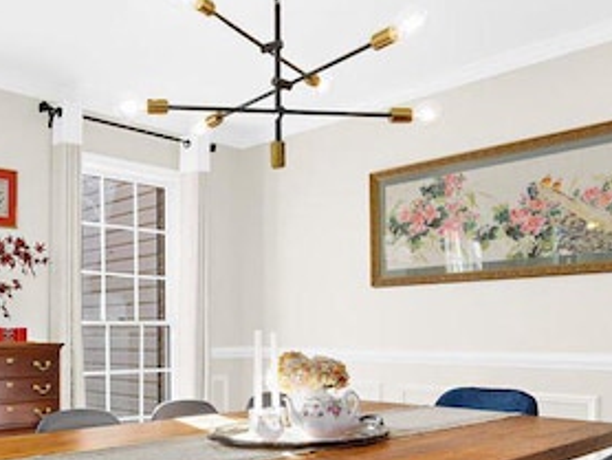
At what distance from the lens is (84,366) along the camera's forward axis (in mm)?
4416

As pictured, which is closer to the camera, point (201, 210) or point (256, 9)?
point (256, 9)

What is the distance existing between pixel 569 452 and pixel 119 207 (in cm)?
342

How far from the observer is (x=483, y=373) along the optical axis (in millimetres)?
4132

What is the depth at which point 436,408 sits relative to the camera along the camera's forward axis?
10.4ft

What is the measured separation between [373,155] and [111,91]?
172cm

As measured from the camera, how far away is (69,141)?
13.9 ft

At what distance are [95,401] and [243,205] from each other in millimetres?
1869

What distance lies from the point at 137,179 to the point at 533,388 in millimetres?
2852

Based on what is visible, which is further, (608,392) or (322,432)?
(608,392)

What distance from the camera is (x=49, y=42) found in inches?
147

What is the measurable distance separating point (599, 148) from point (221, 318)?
2.67m

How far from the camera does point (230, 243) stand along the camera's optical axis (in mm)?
5388

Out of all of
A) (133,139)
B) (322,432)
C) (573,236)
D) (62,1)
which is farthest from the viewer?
(133,139)

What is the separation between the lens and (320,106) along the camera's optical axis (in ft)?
16.3

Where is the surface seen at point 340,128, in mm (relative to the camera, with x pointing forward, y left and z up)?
(5022, -201, 652)

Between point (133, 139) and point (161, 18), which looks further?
point (133, 139)

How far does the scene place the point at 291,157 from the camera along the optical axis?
5.29m

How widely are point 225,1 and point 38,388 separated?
6.92 ft

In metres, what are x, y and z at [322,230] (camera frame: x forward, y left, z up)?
(5.06, -0.10, -0.02)

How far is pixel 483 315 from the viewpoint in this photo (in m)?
4.19

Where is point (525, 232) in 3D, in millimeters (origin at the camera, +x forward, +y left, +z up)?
(4094, -1157, -41)

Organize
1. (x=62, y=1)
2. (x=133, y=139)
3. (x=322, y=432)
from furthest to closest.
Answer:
1. (x=133, y=139)
2. (x=62, y=1)
3. (x=322, y=432)
